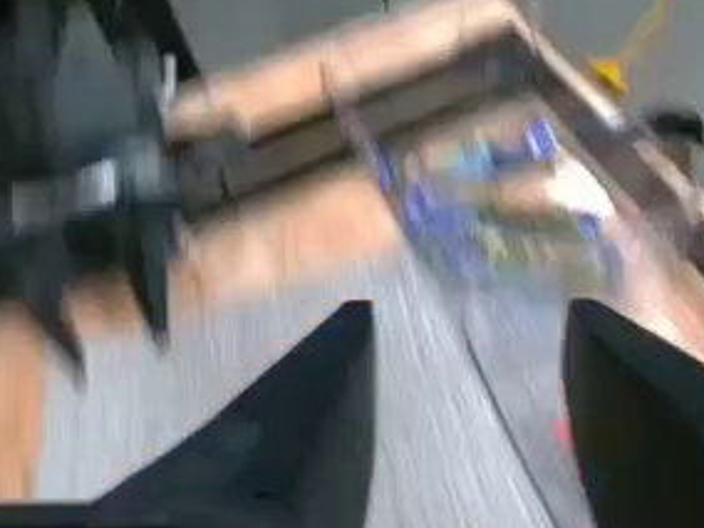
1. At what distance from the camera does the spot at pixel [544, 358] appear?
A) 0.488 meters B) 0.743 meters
A
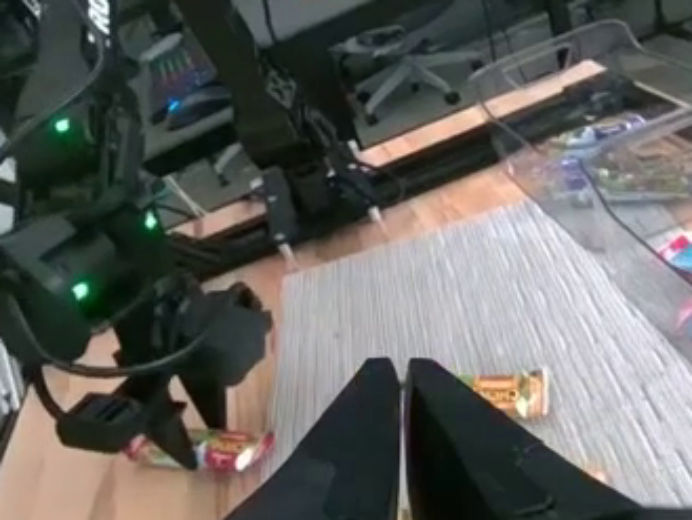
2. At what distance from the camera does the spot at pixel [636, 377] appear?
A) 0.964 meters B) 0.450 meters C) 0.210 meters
B
